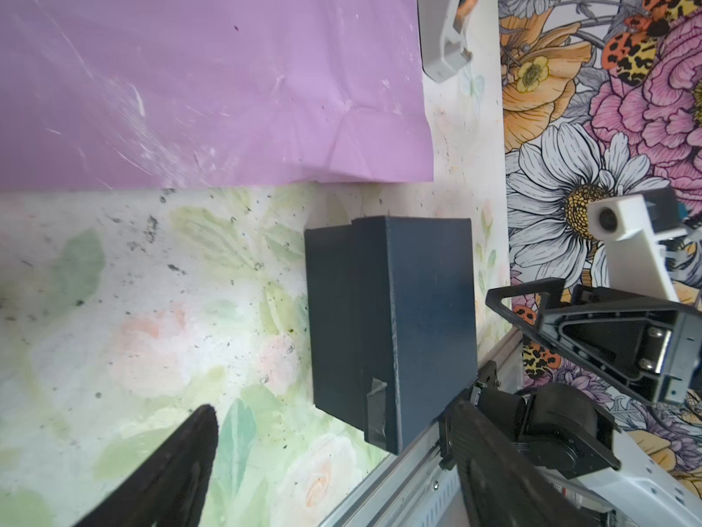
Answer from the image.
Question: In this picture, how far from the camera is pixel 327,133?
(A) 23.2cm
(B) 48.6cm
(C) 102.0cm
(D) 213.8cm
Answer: (A)

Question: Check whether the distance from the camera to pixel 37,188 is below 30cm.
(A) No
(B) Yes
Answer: (B)

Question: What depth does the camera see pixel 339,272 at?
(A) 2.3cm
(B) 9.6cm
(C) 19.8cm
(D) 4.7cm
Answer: (C)

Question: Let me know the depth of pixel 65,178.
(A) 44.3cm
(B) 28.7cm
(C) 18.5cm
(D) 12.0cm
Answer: (D)

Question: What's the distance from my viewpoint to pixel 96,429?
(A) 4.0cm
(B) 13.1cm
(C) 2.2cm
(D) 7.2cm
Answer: (B)

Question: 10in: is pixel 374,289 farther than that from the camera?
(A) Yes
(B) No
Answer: (B)

